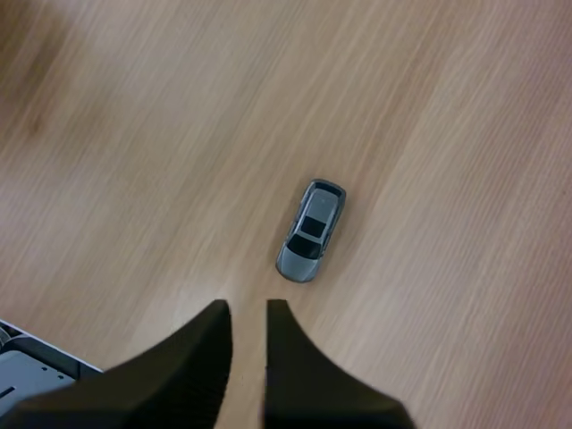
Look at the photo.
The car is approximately 1.0 inches in width.
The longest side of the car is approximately 2.7 inches.
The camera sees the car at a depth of 8.8 inches.
